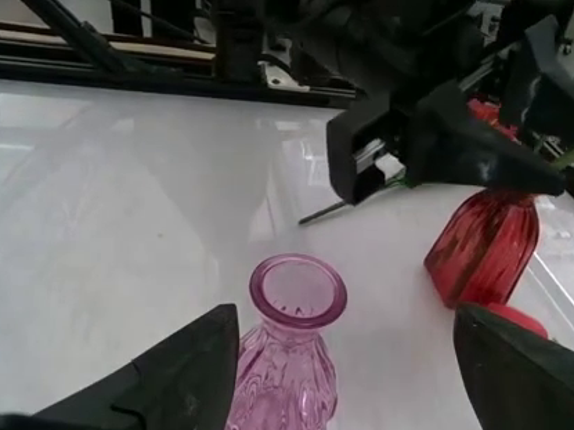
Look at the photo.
Lateral shift needed to align the end effector with the red vase at (487, 249)?
A: right: 11.4 centimetres
B: left: 11.4 centimetres
A
how far from the pink vase at (289, 358) are the gripper tips right now
A: 1.8 centimetres
B: 8.1 centimetres
C: 4.9 centimetres
D: 3.0 centimetres
B
Distance from the jaw tips to the red vase at (487, 249) along the approach axis?
A: 77.9 centimetres
B: 19.1 centimetres
C: 38.6 centimetres
B
